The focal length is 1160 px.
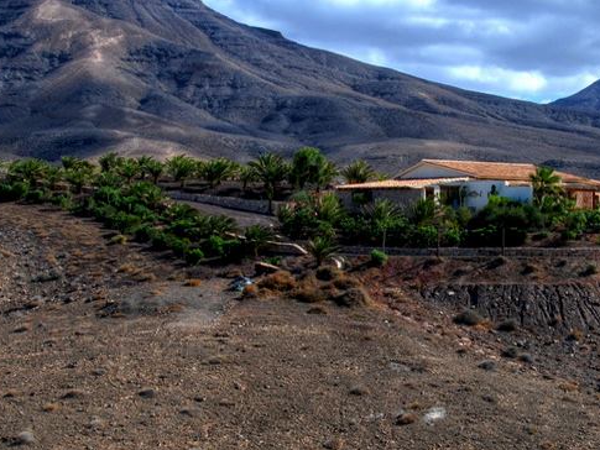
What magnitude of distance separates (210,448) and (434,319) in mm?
10970

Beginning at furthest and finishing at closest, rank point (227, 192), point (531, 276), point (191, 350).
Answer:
1. point (227, 192)
2. point (531, 276)
3. point (191, 350)

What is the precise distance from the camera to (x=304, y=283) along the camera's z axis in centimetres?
3110

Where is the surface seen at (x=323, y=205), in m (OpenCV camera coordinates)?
(0.78, -0.61, 37.65)

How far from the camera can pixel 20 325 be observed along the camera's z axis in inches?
1116

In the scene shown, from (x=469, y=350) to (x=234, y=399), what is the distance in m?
7.48

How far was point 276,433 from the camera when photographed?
21.4 m

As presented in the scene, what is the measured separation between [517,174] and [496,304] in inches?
697

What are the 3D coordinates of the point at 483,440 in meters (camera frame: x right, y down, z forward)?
(3.38, 4.00, 21.26)

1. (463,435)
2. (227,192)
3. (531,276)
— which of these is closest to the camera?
(463,435)

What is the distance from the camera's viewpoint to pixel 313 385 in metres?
23.8

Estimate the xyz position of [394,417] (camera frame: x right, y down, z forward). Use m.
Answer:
(1.80, 3.70, 22.23)

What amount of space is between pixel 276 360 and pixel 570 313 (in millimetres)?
9543

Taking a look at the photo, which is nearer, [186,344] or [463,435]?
[463,435]

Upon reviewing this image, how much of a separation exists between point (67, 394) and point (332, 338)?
6.69 m

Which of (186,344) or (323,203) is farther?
(323,203)

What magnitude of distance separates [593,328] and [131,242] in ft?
48.9

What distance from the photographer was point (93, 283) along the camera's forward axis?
32845 mm

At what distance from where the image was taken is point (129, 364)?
24.5m

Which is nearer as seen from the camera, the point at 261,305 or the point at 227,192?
the point at 261,305

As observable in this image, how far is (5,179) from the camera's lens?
47014mm

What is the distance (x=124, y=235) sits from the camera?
37847 mm

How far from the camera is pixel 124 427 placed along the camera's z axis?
69.1 ft
